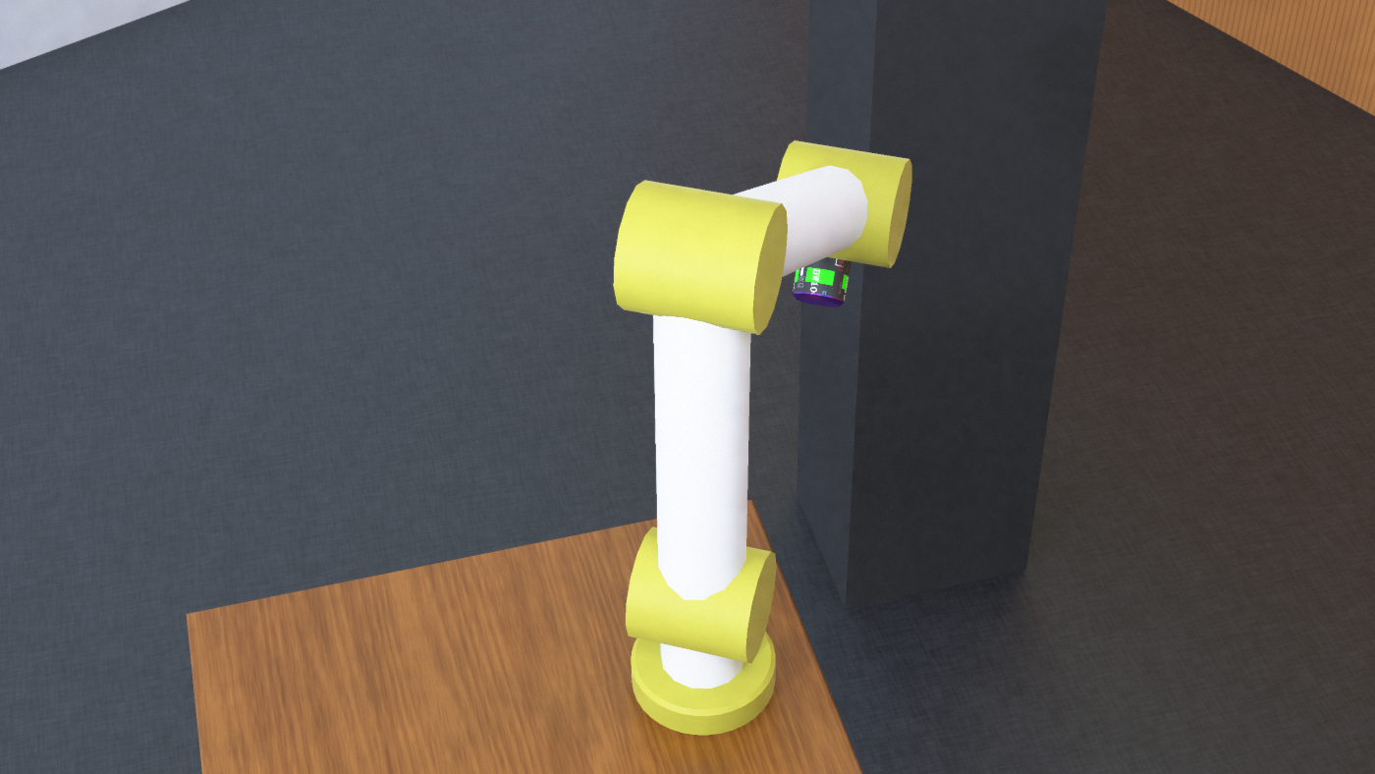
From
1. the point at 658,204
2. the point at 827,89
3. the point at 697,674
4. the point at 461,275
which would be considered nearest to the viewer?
the point at 658,204

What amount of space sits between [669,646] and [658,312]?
0.378 m

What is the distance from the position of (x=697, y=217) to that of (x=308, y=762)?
0.640 metres

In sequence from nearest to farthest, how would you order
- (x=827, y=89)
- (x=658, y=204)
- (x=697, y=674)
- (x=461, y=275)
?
(x=658, y=204) → (x=697, y=674) → (x=827, y=89) → (x=461, y=275)

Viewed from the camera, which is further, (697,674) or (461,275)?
(461,275)

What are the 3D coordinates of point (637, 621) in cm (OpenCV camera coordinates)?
(-4.3, 20.1, 171.1)

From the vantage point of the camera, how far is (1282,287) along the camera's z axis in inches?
144.31

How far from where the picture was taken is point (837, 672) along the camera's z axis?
3.017 metres

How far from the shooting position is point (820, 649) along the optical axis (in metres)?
3.050

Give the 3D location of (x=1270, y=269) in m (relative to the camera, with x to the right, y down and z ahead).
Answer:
(1.083, -0.218, 3.704)

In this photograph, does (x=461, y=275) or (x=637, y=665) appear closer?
(x=637, y=665)

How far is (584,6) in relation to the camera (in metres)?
4.426

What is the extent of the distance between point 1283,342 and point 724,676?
2092 millimetres

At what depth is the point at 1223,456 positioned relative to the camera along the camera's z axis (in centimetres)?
334.3

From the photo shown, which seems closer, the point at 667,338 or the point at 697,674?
the point at 667,338

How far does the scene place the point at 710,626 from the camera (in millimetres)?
1690

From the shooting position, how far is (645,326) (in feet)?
11.867

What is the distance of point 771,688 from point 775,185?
0.461 metres

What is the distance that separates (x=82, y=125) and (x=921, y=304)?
2149mm

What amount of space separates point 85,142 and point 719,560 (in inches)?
110.02

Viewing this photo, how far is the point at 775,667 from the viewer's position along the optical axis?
179.3 centimetres

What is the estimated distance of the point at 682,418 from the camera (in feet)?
5.129

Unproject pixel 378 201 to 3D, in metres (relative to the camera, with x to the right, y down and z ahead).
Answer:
(-0.606, -0.363, 3.909)
